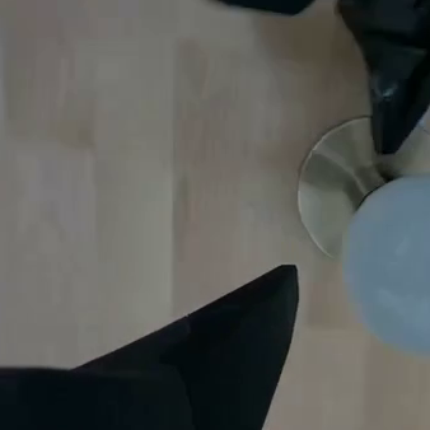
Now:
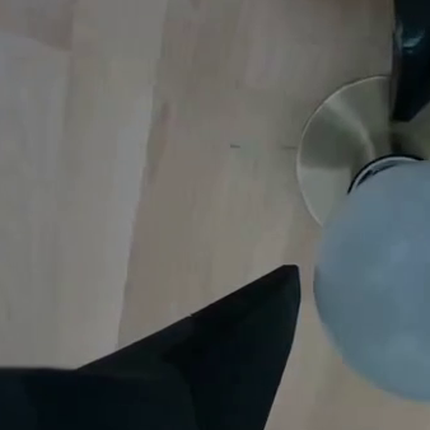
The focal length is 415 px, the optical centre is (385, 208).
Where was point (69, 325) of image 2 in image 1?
hidden
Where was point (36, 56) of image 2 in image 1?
[61, 153]
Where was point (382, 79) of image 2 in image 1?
[364, 120]
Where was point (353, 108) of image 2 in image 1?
[341, 148]
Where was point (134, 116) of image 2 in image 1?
[152, 189]
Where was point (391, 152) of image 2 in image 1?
[383, 180]
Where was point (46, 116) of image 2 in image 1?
[75, 203]
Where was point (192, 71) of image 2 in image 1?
[198, 142]
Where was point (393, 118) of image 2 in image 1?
[381, 152]
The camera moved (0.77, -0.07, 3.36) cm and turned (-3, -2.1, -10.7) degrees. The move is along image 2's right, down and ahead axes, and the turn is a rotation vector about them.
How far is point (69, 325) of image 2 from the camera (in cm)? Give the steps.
Match in image 1: hidden, so can't triangulate
Depth ≈ 25.4 cm
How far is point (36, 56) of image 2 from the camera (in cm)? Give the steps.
Match in image 1: (61, 153)
Lens distortion: too large to triangulate
Depth ≈ 20.5 cm
